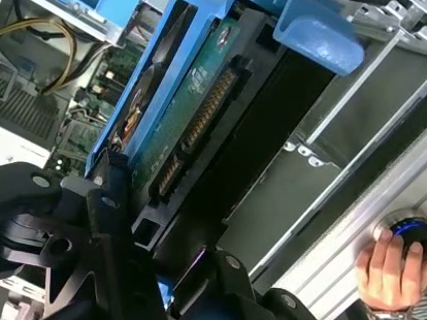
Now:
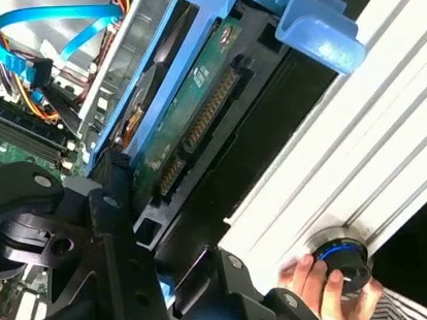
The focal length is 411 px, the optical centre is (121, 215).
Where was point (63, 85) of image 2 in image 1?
hidden
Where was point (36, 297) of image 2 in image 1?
hidden
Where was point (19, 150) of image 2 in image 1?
hidden
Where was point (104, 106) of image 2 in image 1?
hidden
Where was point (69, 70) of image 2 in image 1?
hidden
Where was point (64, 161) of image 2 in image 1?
hidden
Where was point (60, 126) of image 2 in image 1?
hidden
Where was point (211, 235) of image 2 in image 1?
on the gripper
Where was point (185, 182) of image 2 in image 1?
moved
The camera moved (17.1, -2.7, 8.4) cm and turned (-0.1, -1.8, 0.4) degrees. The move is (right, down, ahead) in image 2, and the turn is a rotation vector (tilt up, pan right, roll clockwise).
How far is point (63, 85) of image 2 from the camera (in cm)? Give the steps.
Match in image 1: hidden, so can't triangulate
Depth ≈ 38.9 cm
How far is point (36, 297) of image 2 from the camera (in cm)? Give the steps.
Match in image 1: hidden, so can't triangulate
Depth ≈ 51.1 cm
